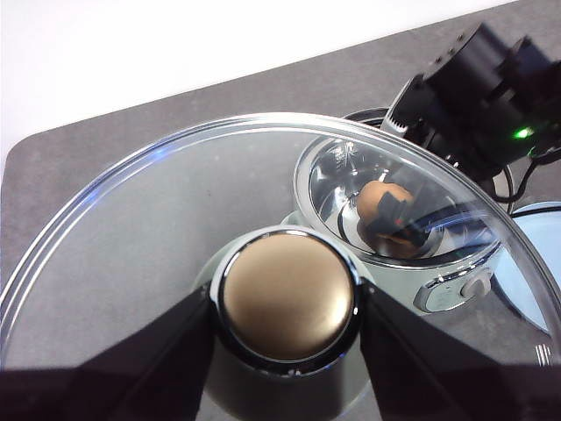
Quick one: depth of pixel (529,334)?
Around 46.1 centimetres.
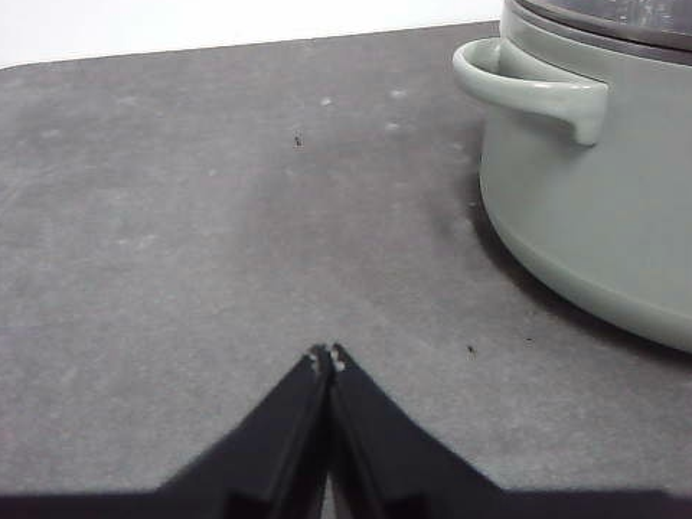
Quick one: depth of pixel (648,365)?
Around 29.5 centimetres.
